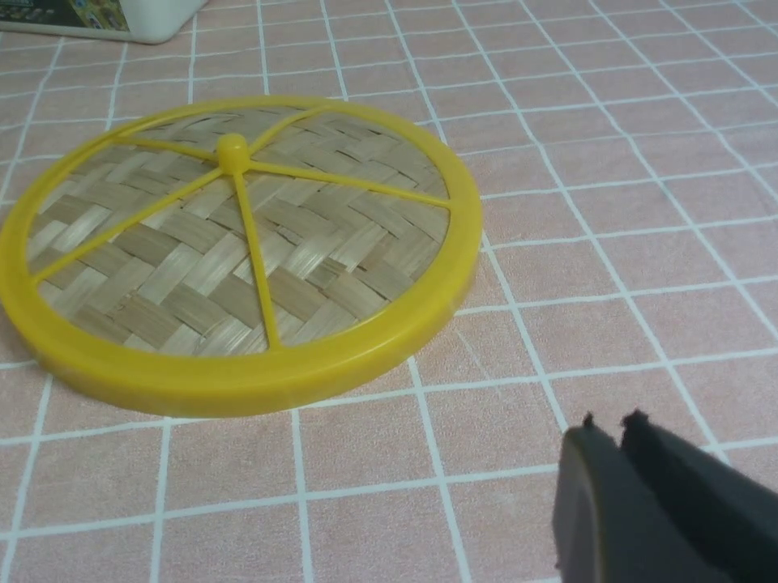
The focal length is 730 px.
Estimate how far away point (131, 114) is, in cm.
45.6
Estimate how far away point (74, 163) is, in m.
0.384
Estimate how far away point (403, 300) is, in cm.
29.1
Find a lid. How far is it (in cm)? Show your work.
Position in the image: (236, 250)
Edges: (1, 300), (481, 214)
Apparent size = sqrt((481 - 1)^2 + (300 - 214)^2) = 488 px
Physical size ≈ 21.0 cm
Depth = focal length * physical size / apparent size = 730 * 21.0 / 488 = 31.4 cm
